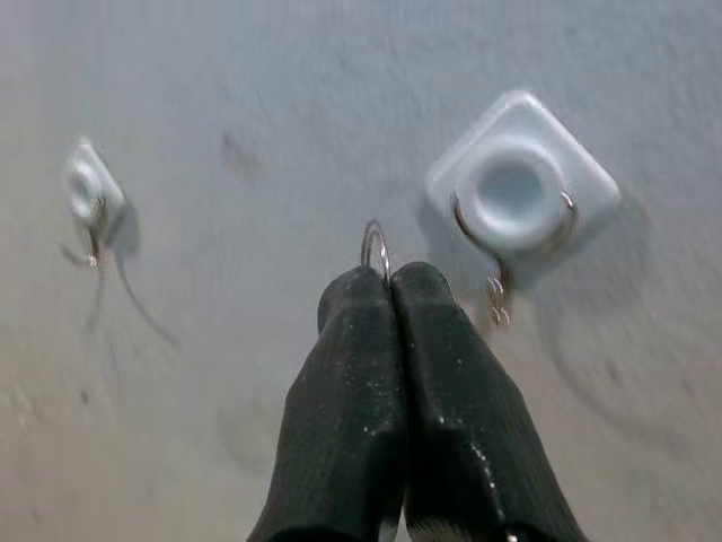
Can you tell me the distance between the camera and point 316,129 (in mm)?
154

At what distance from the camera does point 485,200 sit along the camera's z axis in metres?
0.125

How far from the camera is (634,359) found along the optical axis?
0.380 ft

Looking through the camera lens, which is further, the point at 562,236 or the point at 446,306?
the point at 562,236

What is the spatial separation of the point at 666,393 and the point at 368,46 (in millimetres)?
126

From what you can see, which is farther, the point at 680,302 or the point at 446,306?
the point at 680,302

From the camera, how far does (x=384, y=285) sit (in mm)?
102

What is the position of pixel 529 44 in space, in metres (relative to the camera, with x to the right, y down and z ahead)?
(0.044, -0.055, 0.115)

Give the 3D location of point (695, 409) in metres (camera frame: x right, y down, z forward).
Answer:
(0.083, 0.036, 0.110)

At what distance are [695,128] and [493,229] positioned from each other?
5.0cm

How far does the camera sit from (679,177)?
4.18 inches

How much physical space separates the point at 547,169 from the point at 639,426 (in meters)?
0.070

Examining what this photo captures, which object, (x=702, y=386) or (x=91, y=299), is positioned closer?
(x=702, y=386)

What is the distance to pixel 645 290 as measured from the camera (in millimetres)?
113

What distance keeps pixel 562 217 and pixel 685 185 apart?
1.07 inches

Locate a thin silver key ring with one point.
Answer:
(377,245)

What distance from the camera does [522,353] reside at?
0.129 m

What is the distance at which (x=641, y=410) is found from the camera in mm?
116
